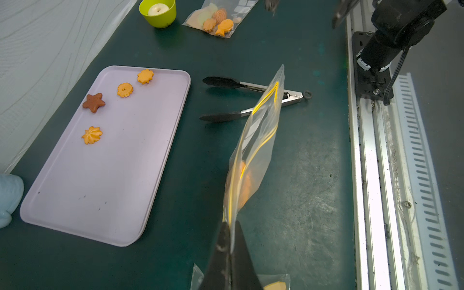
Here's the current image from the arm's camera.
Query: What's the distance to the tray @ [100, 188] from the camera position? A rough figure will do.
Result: Close to 13 in.
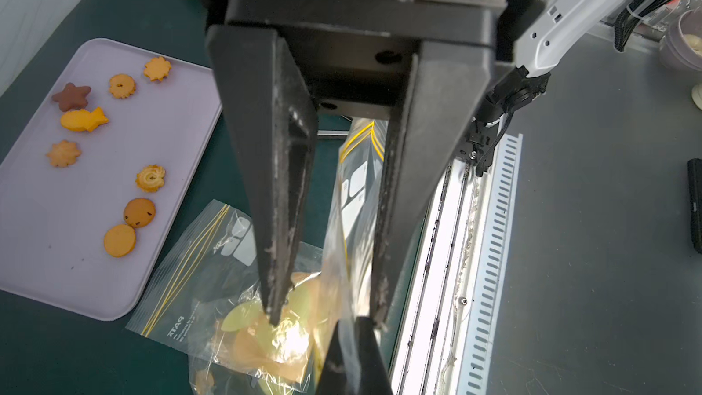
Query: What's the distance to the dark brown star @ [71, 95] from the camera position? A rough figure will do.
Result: Close to 19 in.
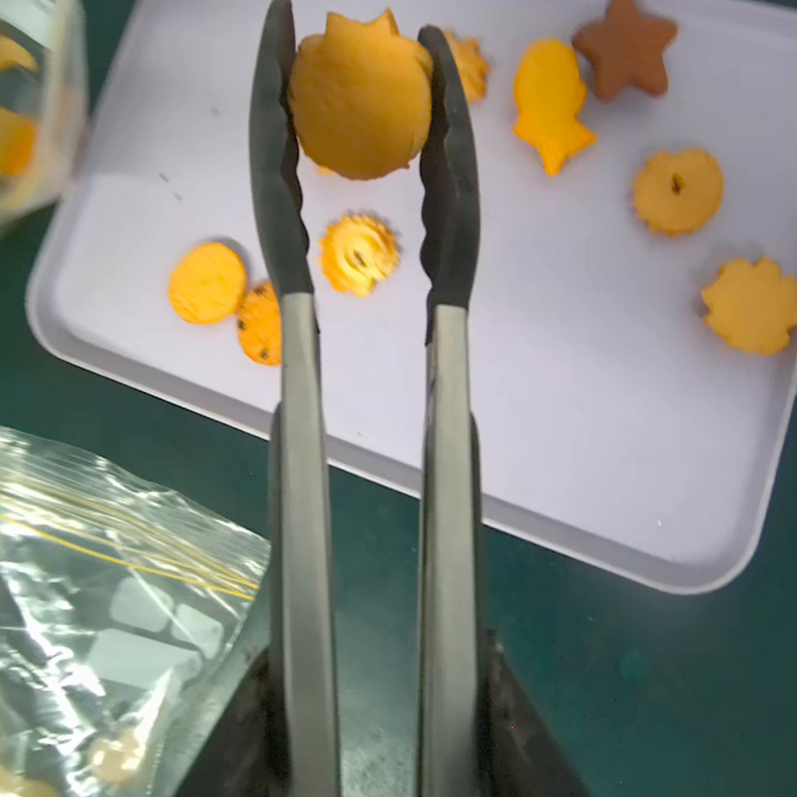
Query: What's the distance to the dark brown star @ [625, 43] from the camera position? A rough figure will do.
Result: Close to 11 in.
